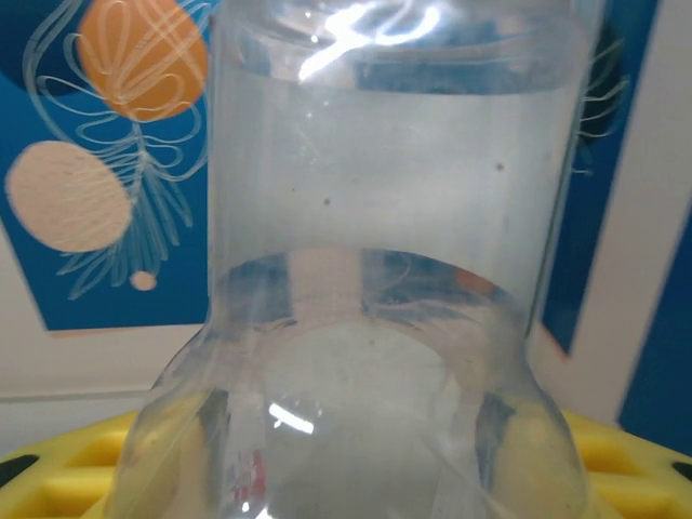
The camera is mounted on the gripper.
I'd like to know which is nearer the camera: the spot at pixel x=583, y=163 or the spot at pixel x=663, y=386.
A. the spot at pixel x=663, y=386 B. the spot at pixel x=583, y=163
A. the spot at pixel x=663, y=386
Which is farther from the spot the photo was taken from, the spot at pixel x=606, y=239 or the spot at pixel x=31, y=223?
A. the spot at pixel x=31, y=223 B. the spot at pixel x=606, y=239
A. the spot at pixel x=31, y=223
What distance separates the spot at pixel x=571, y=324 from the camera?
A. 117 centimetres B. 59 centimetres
B. 59 centimetres
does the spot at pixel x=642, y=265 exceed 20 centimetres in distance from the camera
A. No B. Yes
B. Yes
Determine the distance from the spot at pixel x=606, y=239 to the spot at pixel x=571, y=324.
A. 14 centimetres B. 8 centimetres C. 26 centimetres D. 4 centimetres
A. 14 centimetres
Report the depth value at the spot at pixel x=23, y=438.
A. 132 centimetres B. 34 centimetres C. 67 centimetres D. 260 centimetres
C. 67 centimetres
